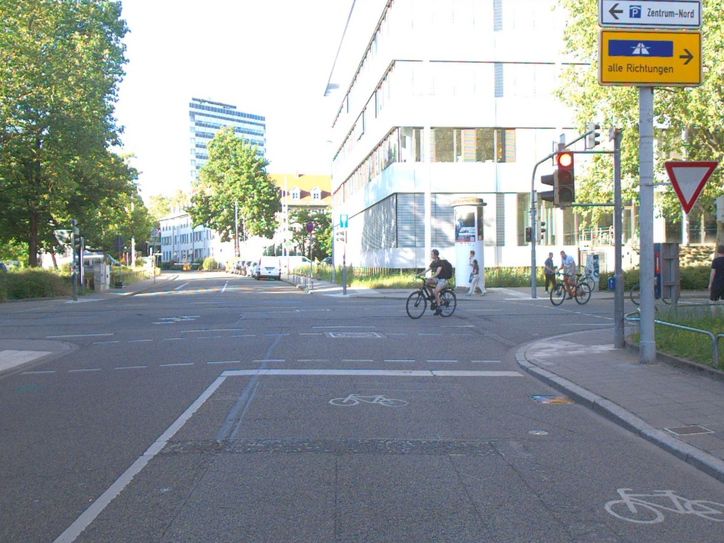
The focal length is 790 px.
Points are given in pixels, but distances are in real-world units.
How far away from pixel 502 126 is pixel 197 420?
42004mm

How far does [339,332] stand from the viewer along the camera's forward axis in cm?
1703

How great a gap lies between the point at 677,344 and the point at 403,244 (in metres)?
35.7

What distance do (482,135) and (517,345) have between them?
39.8m

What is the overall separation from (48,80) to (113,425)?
28.1m

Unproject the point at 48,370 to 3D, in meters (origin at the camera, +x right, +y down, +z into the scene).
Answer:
(-4.92, 1.49, 12.59)

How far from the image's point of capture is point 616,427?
7.80 m

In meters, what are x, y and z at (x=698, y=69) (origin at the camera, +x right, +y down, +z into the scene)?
(4.75, -2.72, 11.10)

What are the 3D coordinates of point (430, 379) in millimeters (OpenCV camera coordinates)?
(919, 1392, 10700)

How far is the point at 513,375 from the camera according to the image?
441 inches

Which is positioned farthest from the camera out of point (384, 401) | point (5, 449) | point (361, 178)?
point (361, 178)

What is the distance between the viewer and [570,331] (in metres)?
17.5

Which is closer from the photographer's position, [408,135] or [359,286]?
[359,286]

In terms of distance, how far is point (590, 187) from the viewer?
39.4 meters

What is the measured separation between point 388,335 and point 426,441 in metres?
9.27

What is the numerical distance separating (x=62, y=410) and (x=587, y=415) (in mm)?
5731

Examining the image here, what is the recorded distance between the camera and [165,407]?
343 inches

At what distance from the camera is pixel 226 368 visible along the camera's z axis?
11.7 m

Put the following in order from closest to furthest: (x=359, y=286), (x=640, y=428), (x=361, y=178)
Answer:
1. (x=640, y=428)
2. (x=359, y=286)
3. (x=361, y=178)

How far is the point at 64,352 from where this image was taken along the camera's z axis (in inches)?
601

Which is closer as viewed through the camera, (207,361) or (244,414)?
(244,414)

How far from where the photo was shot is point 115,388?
10.4 meters

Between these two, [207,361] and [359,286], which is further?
[359,286]
